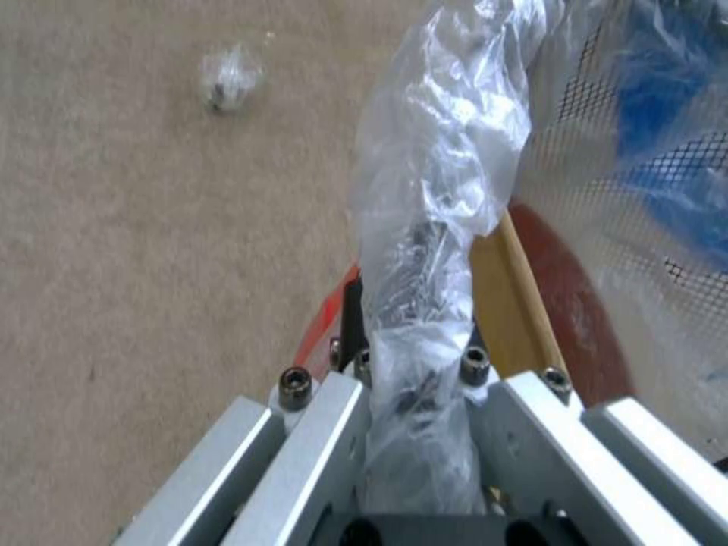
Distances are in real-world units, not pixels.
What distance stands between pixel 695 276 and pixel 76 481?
0.505 metres

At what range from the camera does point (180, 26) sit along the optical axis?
62.1 cm

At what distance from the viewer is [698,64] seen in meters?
0.143

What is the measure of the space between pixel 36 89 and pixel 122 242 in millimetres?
206

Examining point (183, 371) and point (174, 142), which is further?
point (174, 142)

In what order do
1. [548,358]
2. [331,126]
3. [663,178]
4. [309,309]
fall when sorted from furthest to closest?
[331,126] > [309,309] > [663,178] > [548,358]

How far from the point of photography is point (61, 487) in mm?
359

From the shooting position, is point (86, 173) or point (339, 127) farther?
point (339, 127)

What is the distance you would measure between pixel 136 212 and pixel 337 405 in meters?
0.503

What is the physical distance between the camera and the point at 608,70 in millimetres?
158

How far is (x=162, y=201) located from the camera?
49.9cm

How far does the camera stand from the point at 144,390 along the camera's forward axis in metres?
0.413

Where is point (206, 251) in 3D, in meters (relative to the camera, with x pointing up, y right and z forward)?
(0.020, -0.209, 0.497)

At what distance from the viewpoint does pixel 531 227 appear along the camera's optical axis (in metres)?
0.208

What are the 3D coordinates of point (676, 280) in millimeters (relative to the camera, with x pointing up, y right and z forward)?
(-4, 153, 180)

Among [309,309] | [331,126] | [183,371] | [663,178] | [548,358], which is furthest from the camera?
[331,126]

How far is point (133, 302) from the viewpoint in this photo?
442 mm

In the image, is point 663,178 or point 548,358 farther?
point 663,178

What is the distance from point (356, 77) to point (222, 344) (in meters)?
0.479

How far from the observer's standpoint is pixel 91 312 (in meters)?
0.422

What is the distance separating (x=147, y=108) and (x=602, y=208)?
584mm

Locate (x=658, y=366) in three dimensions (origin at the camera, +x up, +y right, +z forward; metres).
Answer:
(-0.037, 0.151, 0.187)

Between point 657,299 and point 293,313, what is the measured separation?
16.05 inches
